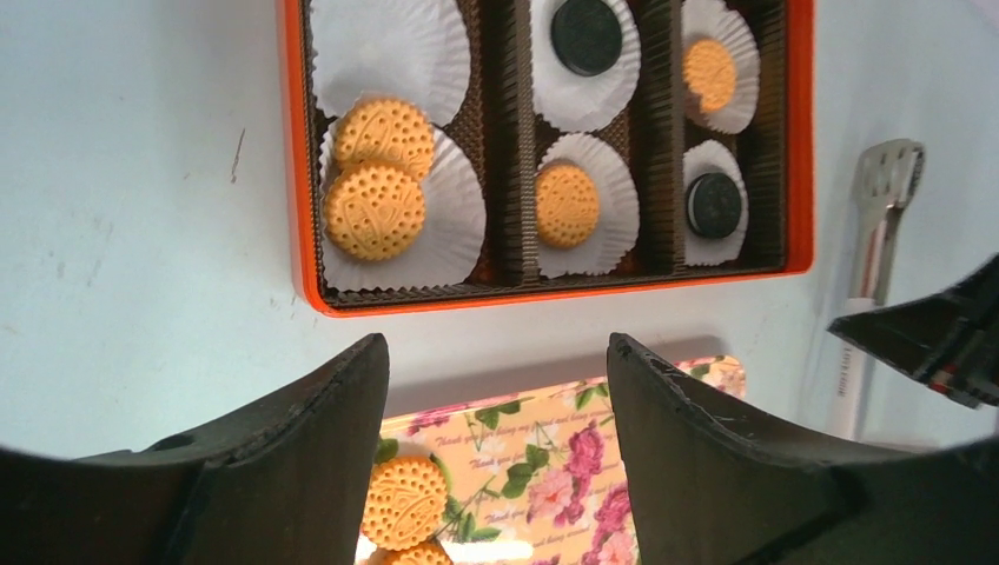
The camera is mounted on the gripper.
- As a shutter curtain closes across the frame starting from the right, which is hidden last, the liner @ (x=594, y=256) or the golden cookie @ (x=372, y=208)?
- The golden cookie.
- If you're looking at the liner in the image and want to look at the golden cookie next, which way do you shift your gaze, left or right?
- Left.
